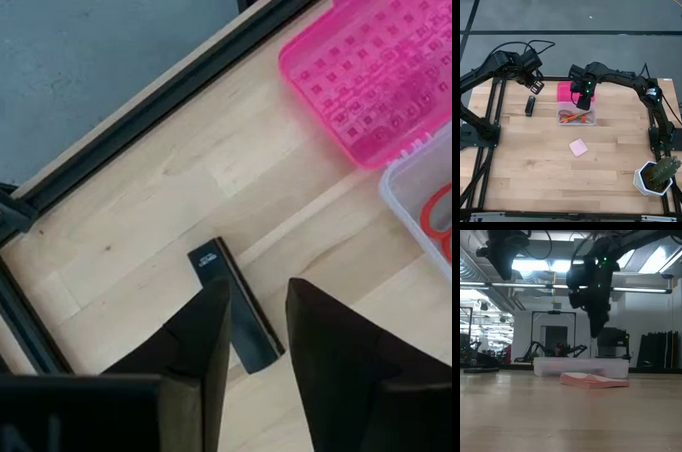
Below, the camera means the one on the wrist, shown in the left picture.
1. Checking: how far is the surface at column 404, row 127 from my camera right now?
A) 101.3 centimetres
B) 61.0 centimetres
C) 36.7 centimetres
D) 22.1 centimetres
C
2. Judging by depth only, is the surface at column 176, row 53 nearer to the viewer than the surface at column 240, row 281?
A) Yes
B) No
B
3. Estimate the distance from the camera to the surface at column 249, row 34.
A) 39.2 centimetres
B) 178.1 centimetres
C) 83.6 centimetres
A
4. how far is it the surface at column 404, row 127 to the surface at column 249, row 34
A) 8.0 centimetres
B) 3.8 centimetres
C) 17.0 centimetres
C
